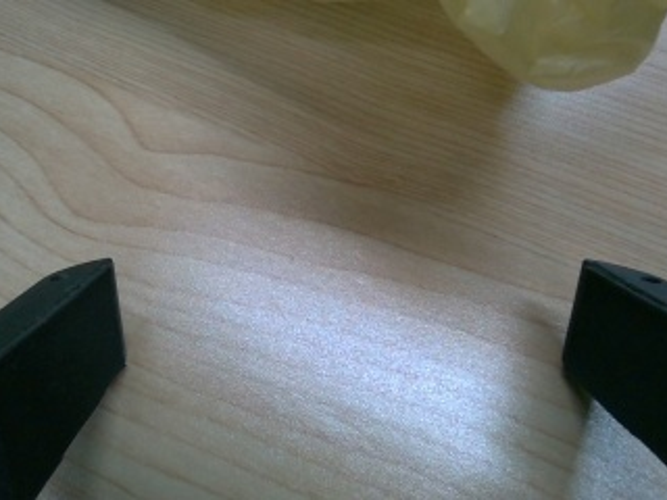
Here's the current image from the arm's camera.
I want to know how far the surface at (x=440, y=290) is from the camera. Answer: Looks like 10.7 centimetres.
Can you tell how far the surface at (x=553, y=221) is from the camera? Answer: 11.8 centimetres or so.
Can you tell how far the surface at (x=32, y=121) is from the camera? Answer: Roughly 12.1 centimetres.
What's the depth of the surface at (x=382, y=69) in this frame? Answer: The camera is 13.8 centimetres from the surface at (x=382, y=69).
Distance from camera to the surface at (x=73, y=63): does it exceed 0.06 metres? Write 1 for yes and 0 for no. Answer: 1
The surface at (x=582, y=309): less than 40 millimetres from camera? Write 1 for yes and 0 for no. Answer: 0
